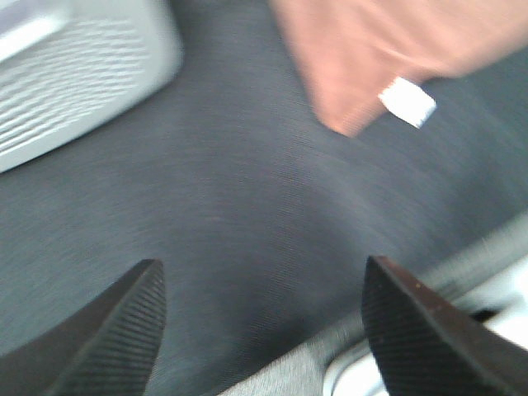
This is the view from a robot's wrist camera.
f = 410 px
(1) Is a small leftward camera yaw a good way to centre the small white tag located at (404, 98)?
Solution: no
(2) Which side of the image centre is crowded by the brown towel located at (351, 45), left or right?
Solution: right
